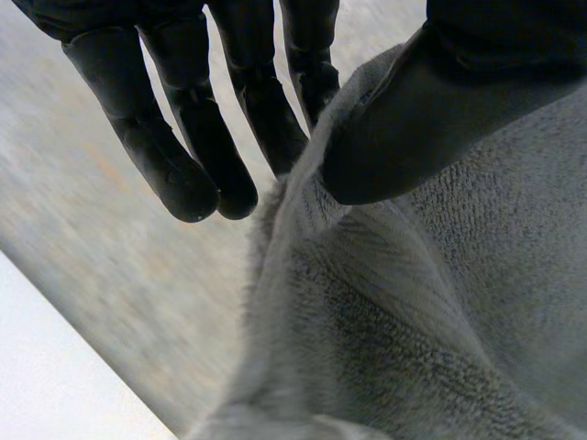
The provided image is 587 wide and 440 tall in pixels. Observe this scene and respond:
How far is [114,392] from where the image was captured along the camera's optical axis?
594mm

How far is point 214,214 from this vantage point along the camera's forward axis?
2.149 ft

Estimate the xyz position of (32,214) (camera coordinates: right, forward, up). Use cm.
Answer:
(-44.5, 60.6, 1.4)

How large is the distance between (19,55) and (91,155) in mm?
195

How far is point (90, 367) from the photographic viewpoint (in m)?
0.591

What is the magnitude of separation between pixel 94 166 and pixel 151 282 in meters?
0.225

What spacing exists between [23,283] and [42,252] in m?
0.058

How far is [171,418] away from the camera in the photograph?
2.119 feet

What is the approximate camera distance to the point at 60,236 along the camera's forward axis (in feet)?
2.012

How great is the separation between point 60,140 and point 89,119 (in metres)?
0.059

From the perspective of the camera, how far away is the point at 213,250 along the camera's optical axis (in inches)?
25.74

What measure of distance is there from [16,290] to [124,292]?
0.162 metres

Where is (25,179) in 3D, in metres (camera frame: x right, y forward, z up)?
(-0.455, 0.603, 0.074)

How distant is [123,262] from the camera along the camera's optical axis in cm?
62.9

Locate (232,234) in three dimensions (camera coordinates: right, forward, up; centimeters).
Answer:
(-11.3, 65.9, -2.0)

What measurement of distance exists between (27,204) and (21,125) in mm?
134

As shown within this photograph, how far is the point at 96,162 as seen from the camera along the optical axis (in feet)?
2.035

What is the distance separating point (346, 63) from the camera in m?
0.693
